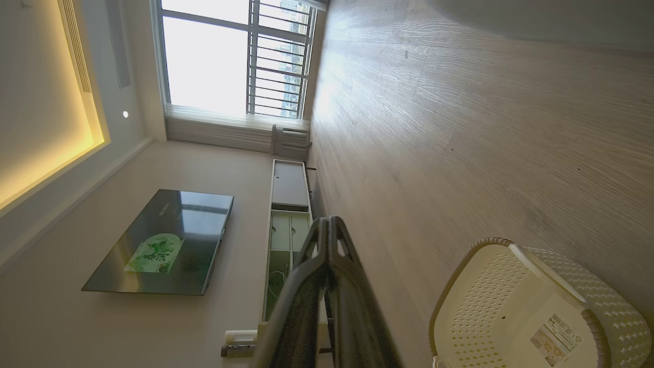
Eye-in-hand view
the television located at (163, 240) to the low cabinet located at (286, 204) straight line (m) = 1.0
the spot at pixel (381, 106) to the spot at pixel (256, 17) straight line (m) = 3.2
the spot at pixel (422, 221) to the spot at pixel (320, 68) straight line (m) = 3.0
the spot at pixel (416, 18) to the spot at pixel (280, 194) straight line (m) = 1.6
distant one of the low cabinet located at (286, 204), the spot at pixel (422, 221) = low cabinet located at (286, 204)
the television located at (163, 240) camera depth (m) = 2.0
